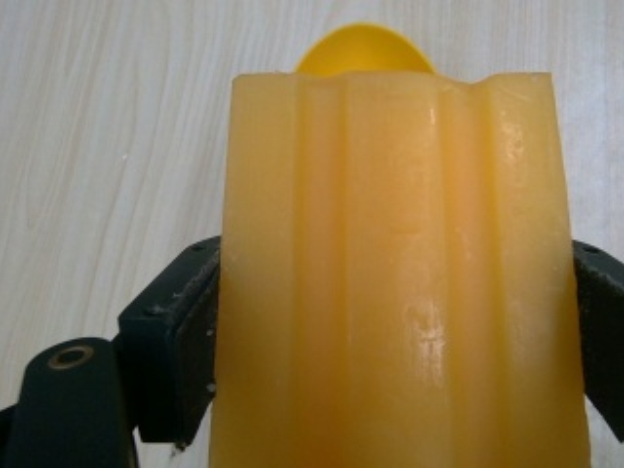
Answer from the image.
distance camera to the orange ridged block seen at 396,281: 7.5 cm
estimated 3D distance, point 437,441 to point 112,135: 26.1 cm
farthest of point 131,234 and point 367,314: point 131,234
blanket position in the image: not visible
